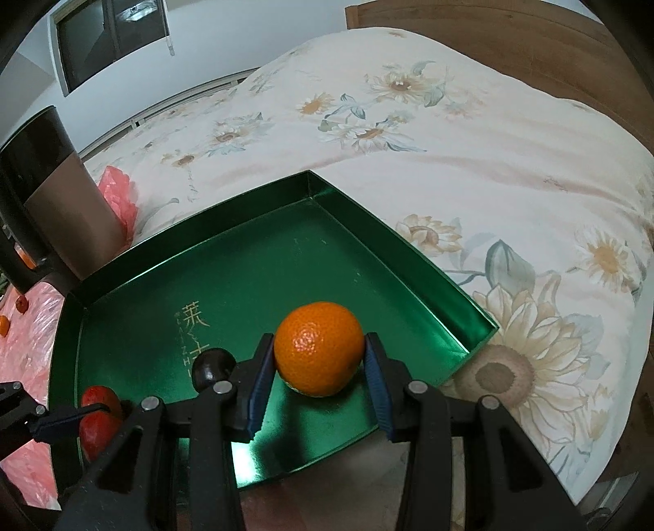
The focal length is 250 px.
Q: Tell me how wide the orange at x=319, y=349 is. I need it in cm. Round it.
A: Width-wise, the orange at x=319, y=349 comes in at 4 cm.
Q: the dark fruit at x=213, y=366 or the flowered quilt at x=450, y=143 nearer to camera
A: Between the dark fruit at x=213, y=366 and the flowered quilt at x=450, y=143, the one more in the foreground is the dark fruit.
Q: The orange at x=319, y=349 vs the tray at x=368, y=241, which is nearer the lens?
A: In this photo, of the orange at x=319, y=349 and the tray at x=368, y=241, the one closer to the camera is the orange.
